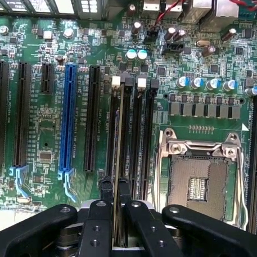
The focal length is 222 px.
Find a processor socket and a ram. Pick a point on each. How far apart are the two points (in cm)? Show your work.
Processor socket: pixel (198, 179), depth ≈ 19.2 cm
Ram: pixel (118, 133), depth ≈ 18.8 cm
Gap across the image ≈ 8.1 cm
Depth gap = 19.2 − 18.8 = 0.4 cm
Total distance = √(gap across the image² + depth gap²) = √(8.1² + 0.4²) = 8.1 cm
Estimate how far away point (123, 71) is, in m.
0.194
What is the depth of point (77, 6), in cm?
17.2
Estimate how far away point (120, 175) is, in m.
0.191
